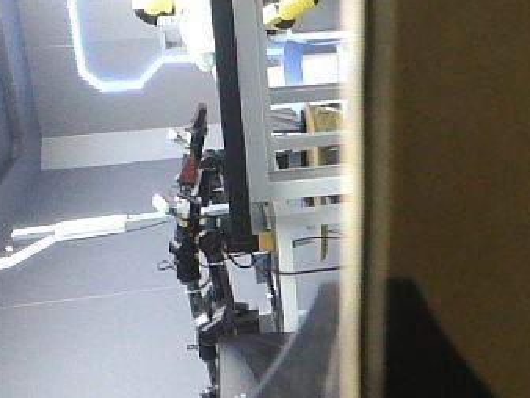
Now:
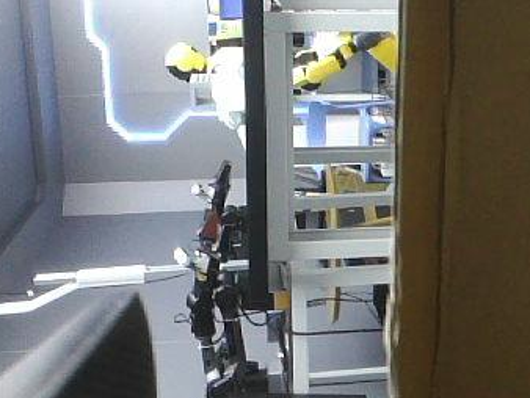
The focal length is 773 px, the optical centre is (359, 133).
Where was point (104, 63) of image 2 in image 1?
[71, 11]
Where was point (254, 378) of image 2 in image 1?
[244, 319]
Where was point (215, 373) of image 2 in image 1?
[204, 317]
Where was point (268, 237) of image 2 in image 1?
[248, 178]
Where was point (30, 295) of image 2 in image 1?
[9, 251]
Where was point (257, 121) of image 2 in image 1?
[228, 59]
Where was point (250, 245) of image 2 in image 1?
[229, 187]
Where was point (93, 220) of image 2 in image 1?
[71, 173]
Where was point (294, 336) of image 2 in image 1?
[281, 276]
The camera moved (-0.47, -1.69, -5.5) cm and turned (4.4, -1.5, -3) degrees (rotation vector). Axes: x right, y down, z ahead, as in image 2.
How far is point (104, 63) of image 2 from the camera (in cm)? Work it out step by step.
In image 1: (71, 11)
Lens distortion: small
Without the rotation = (71, 11) rotated by (-4.4, 1.5, 3) degrees = (102, 58)
Parallax in y = 58 - 63 = -5 px, too small to triangulate
Estimated depth: about 572.6 cm
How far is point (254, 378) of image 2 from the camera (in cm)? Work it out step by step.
In image 1: (244, 319)
Lens distortion: small
Without the rotation = (244, 319) rotated by (-4.4, 1.5, 3) degrees = (251, 376)
Parallax in x = 251 - 254 = -3 px, too small to triangulate
Estimated depth: about 230.0 cm
